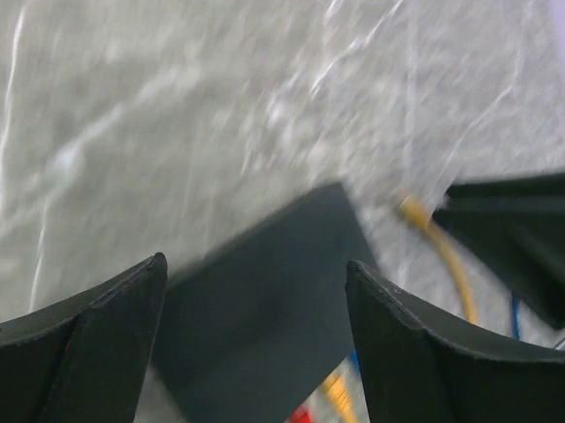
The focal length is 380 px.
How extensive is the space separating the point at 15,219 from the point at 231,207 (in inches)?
4.41

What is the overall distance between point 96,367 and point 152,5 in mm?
209

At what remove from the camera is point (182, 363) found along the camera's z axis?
0.179 metres

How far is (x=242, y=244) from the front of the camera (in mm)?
206

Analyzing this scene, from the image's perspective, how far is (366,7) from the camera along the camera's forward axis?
0.341m

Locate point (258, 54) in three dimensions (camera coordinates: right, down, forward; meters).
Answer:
(-0.016, -0.108, 0.263)

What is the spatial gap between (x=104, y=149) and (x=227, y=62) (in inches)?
3.96

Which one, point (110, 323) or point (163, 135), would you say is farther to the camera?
point (163, 135)

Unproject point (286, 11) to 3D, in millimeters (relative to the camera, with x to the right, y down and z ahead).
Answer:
(3, -148, 284)

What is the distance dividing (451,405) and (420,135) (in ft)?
1.088

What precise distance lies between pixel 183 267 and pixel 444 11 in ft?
1.309

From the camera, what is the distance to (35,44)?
18.3 cm

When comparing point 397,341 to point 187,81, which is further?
point 187,81

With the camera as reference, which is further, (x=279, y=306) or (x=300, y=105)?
(x=300, y=105)

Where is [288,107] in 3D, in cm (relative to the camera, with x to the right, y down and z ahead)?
(0.4, -7.4, 27.2)

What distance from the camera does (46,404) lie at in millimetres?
69

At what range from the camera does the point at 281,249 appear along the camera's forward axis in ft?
0.723

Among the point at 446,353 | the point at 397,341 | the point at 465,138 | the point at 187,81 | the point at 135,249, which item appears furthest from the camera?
the point at 465,138

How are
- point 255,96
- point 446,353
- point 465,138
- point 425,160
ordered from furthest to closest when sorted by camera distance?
point 465,138
point 425,160
point 255,96
point 446,353

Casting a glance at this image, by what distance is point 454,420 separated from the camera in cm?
6.3

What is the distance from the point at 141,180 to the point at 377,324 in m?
0.149

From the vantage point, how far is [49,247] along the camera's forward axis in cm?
17.4

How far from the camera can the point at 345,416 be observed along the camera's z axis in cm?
26.1
